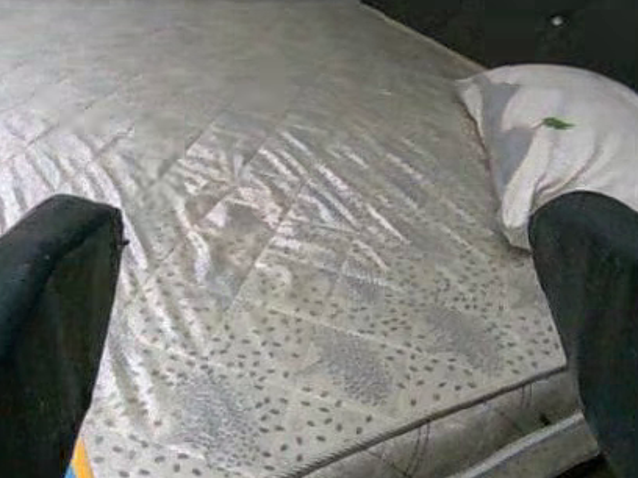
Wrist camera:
Input: If I'm looking through this camera, how far away is the mattress @ column 221, row 169?
Output: approx. 86.7 centimeters
Input: I wonder if the point at column 577, row 278 is further away from the camera than the point at column 133, row 41. Yes or no?
Output: no
Input: Give me the range from the camera to the point at column 399, row 381.
Output: approx. 62.2 centimeters
Input: How far away from the viewer does the point at column 498, row 300 sit?
Output: approx. 75.4 centimeters
Input: Tell me the distance from the viewpoint to the point at column 261, row 63.
Output: approx. 124.4 centimeters
Input: What distance is the point at column 430, row 60 from the camera at?
Output: approx. 146.2 centimeters
Input: What's the z-distance of the point at column 418, row 77 from the camera?
Output: approx. 135.0 centimeters
Input: distance the point at column 498, row 300 and the point at column 577, row 278
Output: approx. 68.3 centimeters
